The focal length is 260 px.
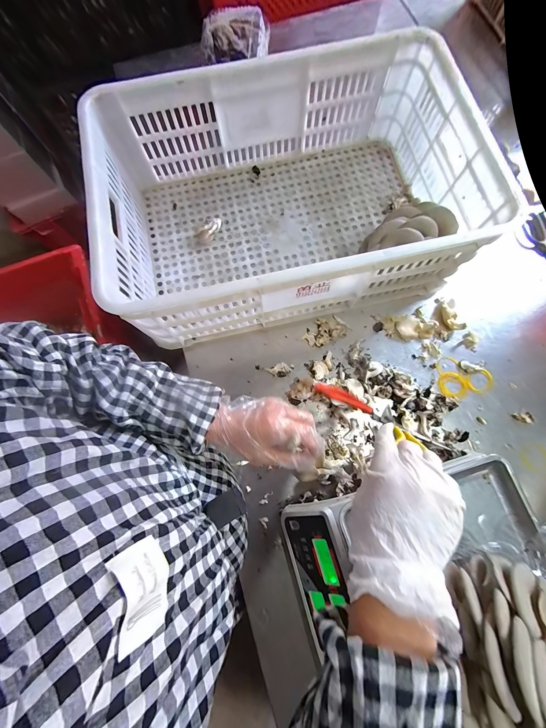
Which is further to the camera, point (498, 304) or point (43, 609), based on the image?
point (498, 304)

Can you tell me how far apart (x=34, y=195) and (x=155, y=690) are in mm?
1691

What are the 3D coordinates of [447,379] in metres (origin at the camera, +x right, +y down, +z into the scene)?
(0.328, 0.029, 0.485)

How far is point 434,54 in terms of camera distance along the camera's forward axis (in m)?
0.425

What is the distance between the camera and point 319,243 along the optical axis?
54.3cm

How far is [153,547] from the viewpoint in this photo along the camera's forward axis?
165 mm

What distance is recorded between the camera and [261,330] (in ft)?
1.650

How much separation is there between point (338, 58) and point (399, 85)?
0.457ft

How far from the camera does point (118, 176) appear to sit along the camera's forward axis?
467 mm

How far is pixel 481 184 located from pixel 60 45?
50.40 inches

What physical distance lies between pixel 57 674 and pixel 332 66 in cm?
75.2

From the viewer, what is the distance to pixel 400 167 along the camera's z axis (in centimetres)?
57.1

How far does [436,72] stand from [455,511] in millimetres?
654

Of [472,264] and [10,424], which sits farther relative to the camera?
[472,264]

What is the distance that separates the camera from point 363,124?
0.550m

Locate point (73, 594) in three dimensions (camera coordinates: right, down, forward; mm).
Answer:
(-103, 119, 134)

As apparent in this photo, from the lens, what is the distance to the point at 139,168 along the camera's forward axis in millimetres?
544

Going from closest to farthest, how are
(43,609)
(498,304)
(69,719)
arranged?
(69,719) → (43,609) → (498,304)

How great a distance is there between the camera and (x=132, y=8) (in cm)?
79.1

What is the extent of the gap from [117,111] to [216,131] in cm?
16.9

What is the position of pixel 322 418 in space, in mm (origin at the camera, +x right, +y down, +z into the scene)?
(91, 99, 476)

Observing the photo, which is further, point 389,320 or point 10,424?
point 389,320

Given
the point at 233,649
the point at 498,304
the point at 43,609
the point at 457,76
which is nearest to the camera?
the point at 43,609
